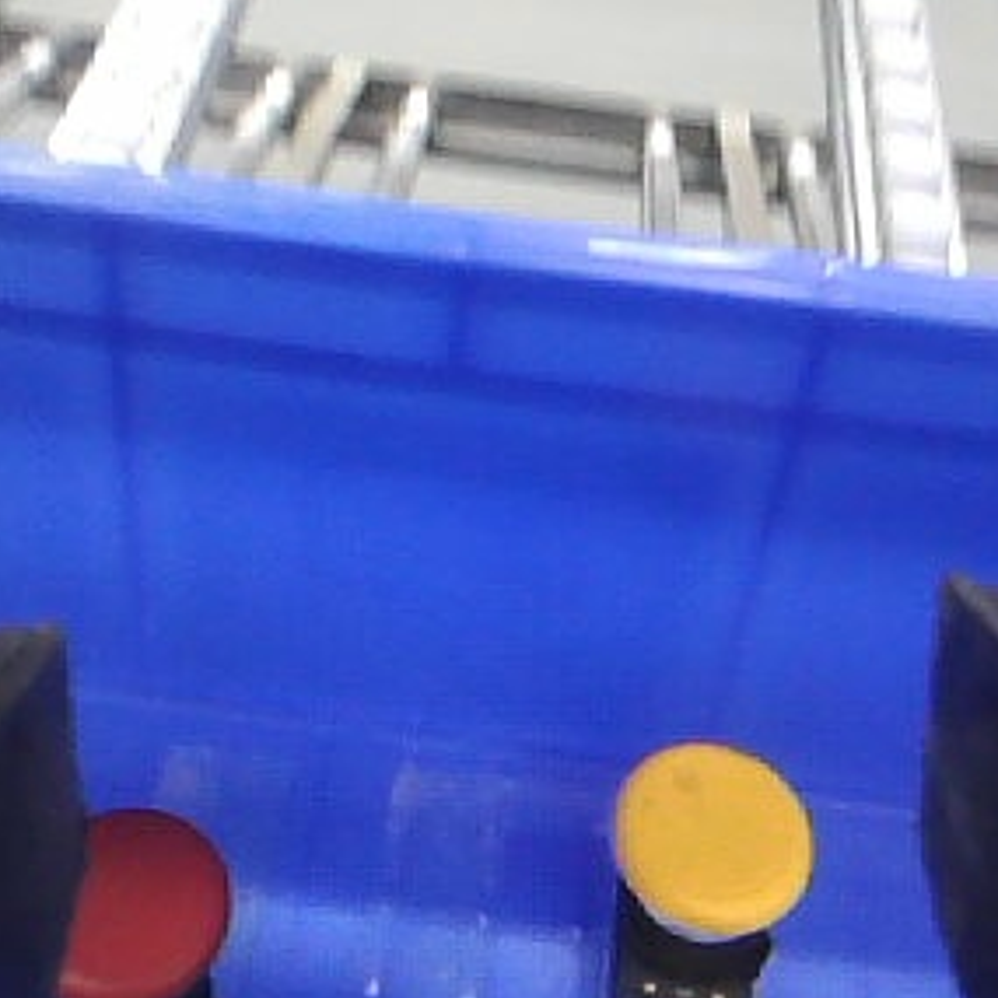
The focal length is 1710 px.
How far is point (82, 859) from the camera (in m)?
0.116
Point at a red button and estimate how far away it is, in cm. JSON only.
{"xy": [152, 891], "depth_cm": 30.7}
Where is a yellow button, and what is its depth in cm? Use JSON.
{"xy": [712, 831], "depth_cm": 32.2}
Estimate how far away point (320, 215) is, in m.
0.317
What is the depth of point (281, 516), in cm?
36.6
